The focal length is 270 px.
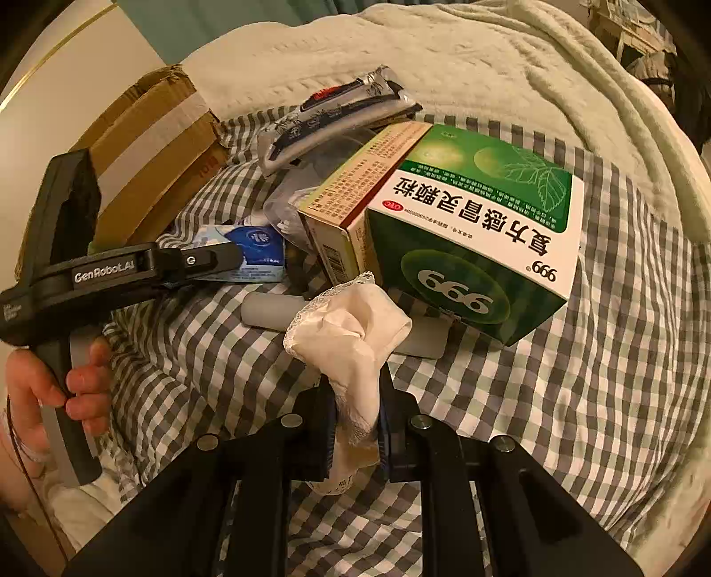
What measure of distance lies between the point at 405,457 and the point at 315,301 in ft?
0.22

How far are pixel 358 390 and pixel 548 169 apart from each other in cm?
13.2

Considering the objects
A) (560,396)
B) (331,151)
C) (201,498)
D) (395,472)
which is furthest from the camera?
(331,151)

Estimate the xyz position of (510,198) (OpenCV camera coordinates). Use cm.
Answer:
(6.5, -4.1, 9.5)

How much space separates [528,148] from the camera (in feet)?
0.51

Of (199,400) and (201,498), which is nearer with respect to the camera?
(201,498)

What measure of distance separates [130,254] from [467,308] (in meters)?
0.17

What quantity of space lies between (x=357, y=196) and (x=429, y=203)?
0.105 ft

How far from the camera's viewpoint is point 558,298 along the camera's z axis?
80 millimetres

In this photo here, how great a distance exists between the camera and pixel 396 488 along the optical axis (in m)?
0.12

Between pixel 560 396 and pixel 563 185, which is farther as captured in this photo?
pixel 560 396

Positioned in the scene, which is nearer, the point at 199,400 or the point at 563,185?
the point at 563,185

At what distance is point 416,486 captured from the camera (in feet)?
0.38

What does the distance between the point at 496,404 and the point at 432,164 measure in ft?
0.42

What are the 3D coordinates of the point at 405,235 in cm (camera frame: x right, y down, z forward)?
(2.1, -2.6, 11.1)

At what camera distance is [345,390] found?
0.304ft

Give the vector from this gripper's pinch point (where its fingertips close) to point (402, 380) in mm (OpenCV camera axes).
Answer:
(24, 8, 12)

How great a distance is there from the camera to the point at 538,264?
83 millimetres

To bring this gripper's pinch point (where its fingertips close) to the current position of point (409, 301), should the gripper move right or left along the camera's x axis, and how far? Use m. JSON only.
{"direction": "right", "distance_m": 0.032}

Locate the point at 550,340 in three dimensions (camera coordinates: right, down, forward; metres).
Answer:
(0.120, 0.026, 0.136)

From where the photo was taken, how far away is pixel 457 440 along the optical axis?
2.57 inches

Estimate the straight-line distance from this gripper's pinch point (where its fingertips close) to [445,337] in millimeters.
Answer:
56

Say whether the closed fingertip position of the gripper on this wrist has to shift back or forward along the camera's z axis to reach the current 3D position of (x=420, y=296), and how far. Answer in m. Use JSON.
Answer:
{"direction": "forward", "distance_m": 0.029}

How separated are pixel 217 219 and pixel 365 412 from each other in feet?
0.79

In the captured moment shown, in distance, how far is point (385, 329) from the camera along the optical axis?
9.6 centimetres

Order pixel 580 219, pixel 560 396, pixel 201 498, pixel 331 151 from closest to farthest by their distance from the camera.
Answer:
pixel 201 498 < pixel 580 219 < pixel 560 396 < pixel 331 151

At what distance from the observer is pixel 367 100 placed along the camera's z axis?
5.60 inches
